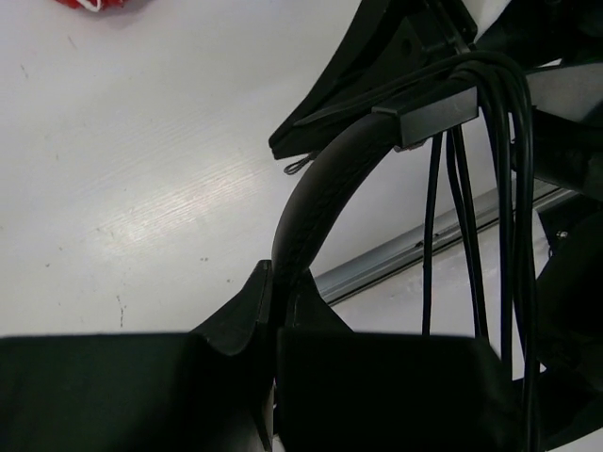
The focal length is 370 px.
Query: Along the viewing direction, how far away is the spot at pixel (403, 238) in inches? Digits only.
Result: 18.9
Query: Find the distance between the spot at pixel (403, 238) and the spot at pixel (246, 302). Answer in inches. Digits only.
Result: 16.0
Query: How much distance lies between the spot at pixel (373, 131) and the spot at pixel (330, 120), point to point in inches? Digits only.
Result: 4.9
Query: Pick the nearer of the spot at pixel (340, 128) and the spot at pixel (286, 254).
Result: spot at pixel (286, 254)
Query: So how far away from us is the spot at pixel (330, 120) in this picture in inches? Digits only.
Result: 8.6
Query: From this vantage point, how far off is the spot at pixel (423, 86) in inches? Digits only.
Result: 4.2
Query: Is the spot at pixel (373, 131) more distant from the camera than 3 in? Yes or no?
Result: Yes
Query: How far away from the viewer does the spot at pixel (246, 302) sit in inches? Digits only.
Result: 3.9
